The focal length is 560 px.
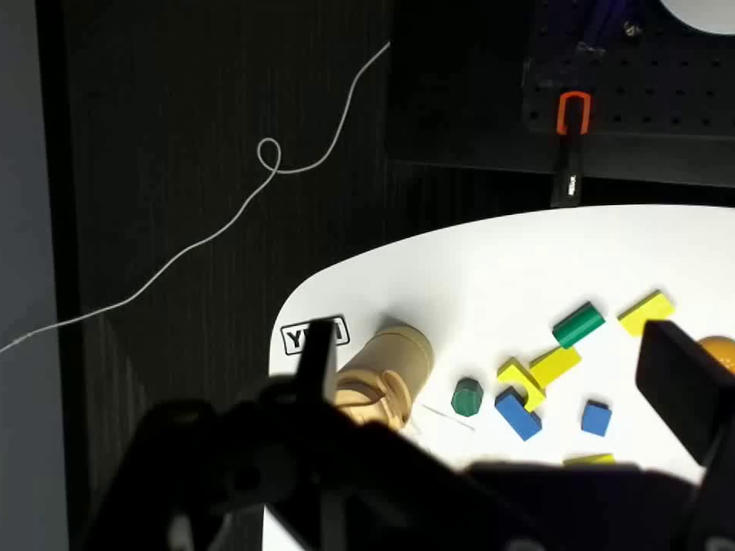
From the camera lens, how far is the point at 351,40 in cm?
176.9

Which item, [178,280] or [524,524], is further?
[178,280]

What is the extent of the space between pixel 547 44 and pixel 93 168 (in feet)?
6.314

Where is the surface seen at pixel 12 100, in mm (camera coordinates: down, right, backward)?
(-606, -1227, -1977)

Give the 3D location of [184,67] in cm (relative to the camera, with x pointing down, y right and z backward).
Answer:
(-71.5, -62.6, -194.9)

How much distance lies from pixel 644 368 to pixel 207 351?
207.0 cm

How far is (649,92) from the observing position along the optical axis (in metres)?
0.624

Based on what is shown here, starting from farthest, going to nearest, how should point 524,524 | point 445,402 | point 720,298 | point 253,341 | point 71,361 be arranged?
1. point 71,361
2. point 253,341
3. point 445,402
4. point 720,298
5. point 524,524

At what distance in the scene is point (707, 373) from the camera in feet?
0.414

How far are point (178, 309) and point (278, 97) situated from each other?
859 millimetres

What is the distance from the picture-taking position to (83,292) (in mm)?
2234

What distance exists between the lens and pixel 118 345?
2.220m

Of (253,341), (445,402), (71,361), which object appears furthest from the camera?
(71,361)

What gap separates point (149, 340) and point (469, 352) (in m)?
1.719

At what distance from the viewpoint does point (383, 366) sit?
2.095ft

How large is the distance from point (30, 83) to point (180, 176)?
2.072 feet

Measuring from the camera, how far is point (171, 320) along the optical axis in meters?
2.125

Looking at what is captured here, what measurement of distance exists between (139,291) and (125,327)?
0.541 feet

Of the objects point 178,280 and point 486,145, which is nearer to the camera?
point 486,145

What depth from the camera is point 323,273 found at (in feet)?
2.659

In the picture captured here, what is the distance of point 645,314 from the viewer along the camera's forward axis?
681 mm

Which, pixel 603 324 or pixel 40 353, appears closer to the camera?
pixel 603 324

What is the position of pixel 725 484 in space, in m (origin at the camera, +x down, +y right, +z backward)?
(0.031, 0.053, -0.082)
